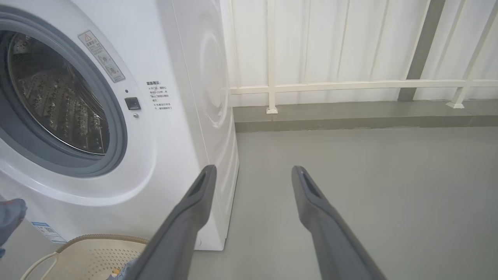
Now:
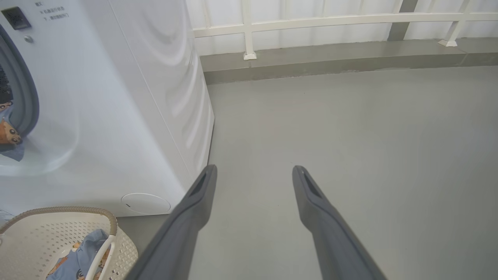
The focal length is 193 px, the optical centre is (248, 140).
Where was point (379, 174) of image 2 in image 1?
[391, 228]
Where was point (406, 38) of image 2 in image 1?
[415, 99]
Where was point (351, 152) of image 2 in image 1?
[365, 205]
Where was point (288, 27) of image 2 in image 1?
[306, 89]
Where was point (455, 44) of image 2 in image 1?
[462, 106]
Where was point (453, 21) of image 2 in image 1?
[458, 87]
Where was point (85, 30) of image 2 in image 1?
[181, 114]
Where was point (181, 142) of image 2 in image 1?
[219, 187]
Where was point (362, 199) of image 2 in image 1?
[375, 252]
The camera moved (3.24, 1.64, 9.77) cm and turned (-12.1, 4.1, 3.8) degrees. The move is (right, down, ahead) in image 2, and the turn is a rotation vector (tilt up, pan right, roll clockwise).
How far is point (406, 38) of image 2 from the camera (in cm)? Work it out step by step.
Match in image 1: (415, 99)
Lens distortion: too large to triangulate
Depth: about 103.5 cm
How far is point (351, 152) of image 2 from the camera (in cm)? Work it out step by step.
Match in image 1: (365, 205)
Lens distortion: small
Without the rotation = (365, 205) rotated by (12.1, -4.1, -3.8) degrees = (345, 154)
Shift in x = 345 - 351 = -6 px, too small to triangulate
Depth: about 57.3 cm
